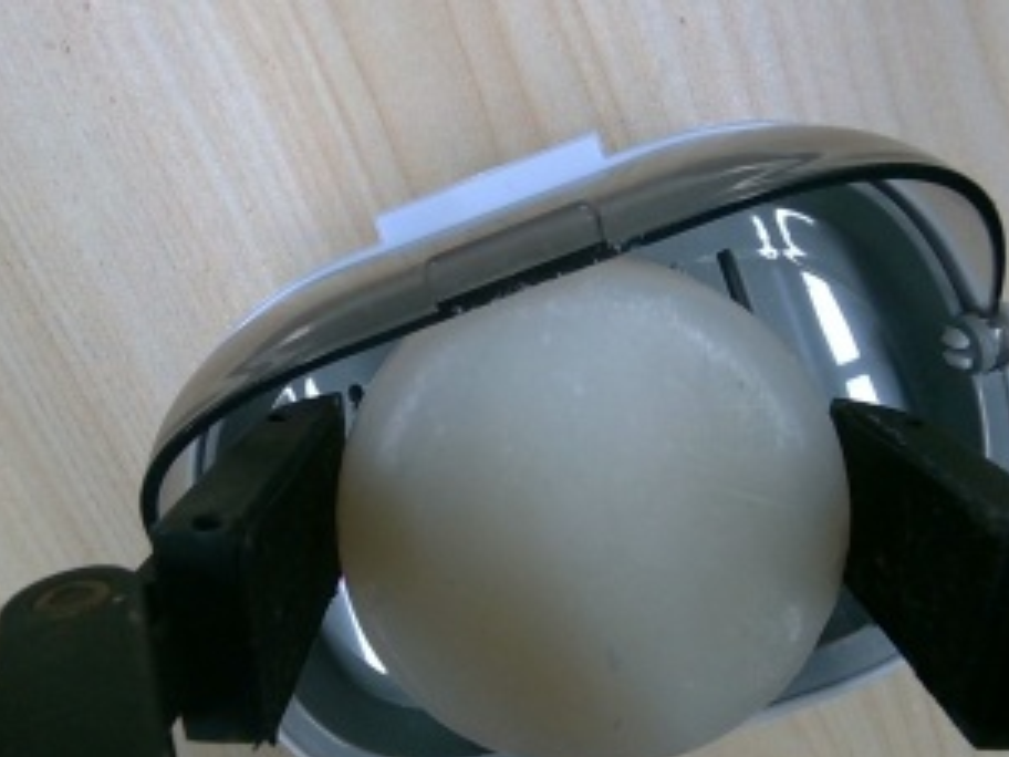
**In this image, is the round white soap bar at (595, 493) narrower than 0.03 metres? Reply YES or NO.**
NO.

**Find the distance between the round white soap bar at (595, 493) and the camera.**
Around 7.7 centimetres.

